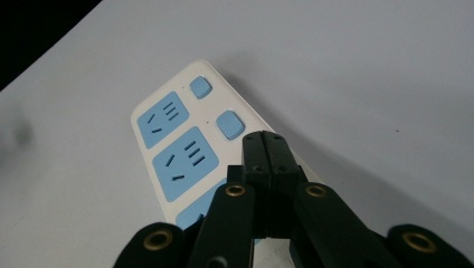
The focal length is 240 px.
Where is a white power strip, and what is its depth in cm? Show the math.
Pixel: (192, 120)
Endpoints: (151, 180), (237, 93)
Size in pixels = √((237 − 151)² + (180 − 93)²) = 122 px
Real size ≈ 7.1 cm
Distance from the camera = focal length × real size / size in pixels = 240 × 7.1 / 122 = 14.0 cm
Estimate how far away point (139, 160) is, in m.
0.193
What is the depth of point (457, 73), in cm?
12.7
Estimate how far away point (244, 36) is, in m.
0.217
